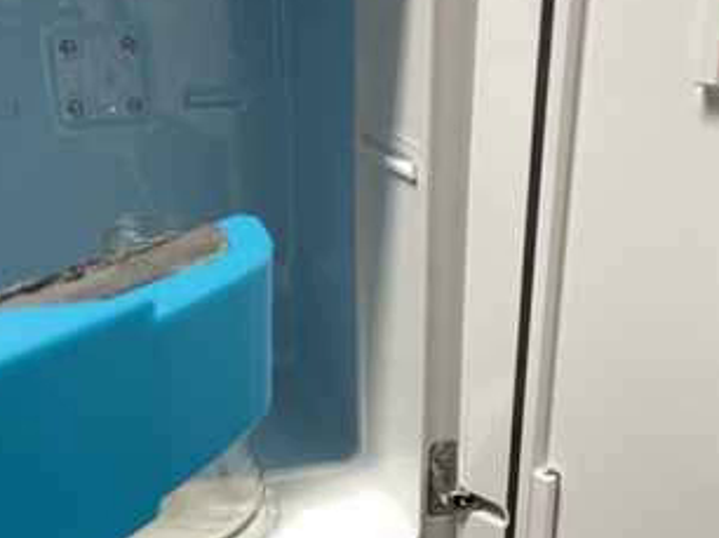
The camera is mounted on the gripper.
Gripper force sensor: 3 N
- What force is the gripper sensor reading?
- The gripper force sensor reads 3 N.
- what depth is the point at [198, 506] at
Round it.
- 47cm
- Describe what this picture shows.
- A bright blue gripper part with a worn greyish pad reaches into a white cabinet-like space with a blue back panel, beside a white door edge with a metal latch.
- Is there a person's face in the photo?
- No, there isn't.
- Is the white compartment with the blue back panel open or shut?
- It is open, since its inside can be seen.
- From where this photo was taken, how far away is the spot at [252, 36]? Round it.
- 55cm
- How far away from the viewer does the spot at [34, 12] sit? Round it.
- 51cm
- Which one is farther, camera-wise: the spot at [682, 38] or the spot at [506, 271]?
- the spot at [506, 271]
